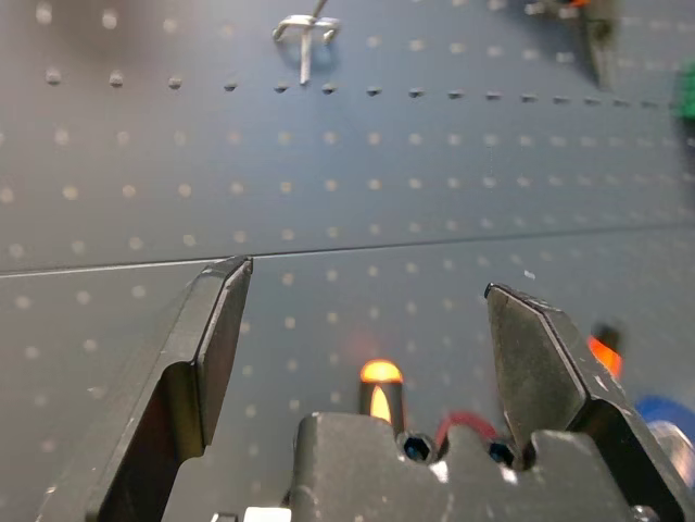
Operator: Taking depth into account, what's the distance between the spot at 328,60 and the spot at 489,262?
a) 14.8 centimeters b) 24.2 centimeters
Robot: a
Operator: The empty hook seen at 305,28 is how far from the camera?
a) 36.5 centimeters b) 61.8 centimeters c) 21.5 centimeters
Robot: c
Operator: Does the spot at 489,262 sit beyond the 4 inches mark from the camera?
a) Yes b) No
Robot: a
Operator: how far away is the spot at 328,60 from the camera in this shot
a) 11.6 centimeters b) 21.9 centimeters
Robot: b
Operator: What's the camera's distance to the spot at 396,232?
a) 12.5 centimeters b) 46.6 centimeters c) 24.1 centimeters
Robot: c
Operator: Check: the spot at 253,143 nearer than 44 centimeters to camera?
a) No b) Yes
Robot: b
